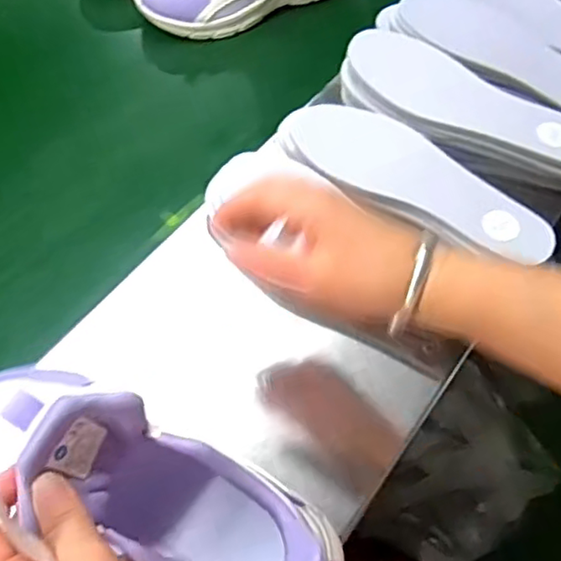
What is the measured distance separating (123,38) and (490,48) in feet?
1.18

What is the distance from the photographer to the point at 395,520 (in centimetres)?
105.0

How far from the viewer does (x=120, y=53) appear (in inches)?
24.69

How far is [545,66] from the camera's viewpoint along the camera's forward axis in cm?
54.3

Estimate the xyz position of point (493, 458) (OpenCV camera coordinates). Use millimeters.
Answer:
(345, 285, 1052)

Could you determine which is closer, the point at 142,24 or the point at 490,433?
the point at 142,24

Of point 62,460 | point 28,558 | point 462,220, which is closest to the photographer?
point 28,558

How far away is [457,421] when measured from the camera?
3.499 ft

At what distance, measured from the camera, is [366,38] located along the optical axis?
53.2 centimetres

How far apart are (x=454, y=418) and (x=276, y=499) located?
790 mm

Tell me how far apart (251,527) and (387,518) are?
2.342ft

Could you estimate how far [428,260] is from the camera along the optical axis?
1.018 ft

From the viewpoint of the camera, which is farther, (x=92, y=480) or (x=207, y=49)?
(x=207, y=49)

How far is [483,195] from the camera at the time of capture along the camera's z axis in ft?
1.60

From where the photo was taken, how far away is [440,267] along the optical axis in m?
0.31

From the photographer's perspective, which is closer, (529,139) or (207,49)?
(529,139)

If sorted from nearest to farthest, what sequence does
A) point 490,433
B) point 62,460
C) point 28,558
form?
point 28,558, point 62,460, point 490,433

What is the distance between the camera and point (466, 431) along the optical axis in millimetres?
1062

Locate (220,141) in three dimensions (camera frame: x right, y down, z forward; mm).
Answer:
(-58, -135, 607)

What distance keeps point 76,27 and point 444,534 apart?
91.5cm

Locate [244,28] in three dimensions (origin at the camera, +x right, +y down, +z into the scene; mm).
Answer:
(-37, -262, 643)

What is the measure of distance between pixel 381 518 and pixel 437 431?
0.541ft

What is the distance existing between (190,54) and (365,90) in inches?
8.27
